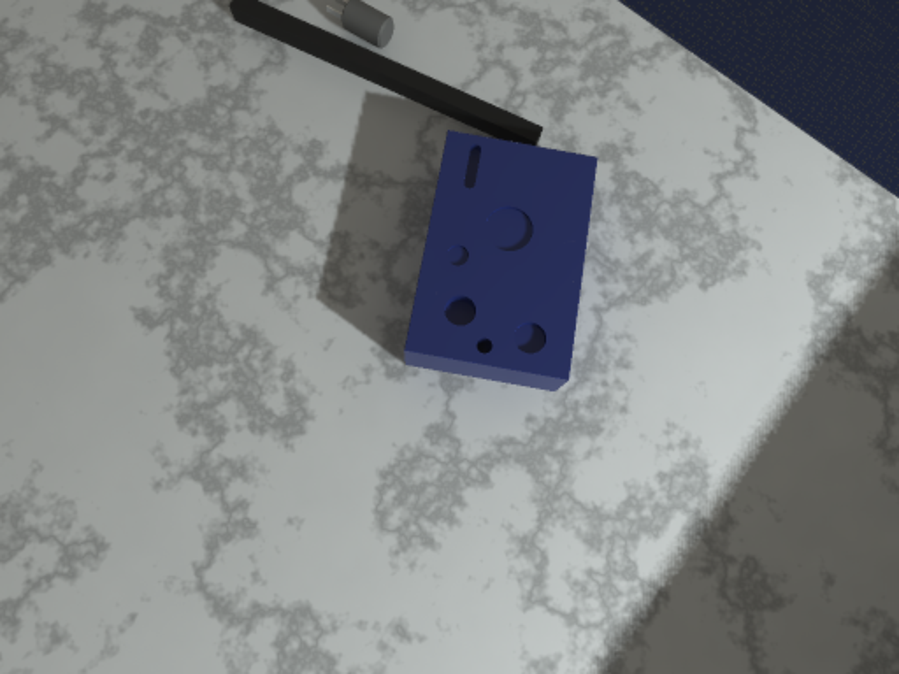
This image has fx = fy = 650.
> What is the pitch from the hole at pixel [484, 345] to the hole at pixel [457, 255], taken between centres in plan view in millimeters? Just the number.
71
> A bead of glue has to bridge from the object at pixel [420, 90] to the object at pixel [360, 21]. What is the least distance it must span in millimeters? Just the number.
12
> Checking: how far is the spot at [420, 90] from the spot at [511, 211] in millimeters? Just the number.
144
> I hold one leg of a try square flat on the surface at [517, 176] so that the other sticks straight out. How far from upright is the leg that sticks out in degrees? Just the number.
0
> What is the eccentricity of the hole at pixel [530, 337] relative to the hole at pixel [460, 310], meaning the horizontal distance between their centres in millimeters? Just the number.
54
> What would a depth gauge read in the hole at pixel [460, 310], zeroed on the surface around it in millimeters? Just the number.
12
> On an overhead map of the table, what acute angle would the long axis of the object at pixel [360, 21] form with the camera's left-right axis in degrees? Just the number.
31
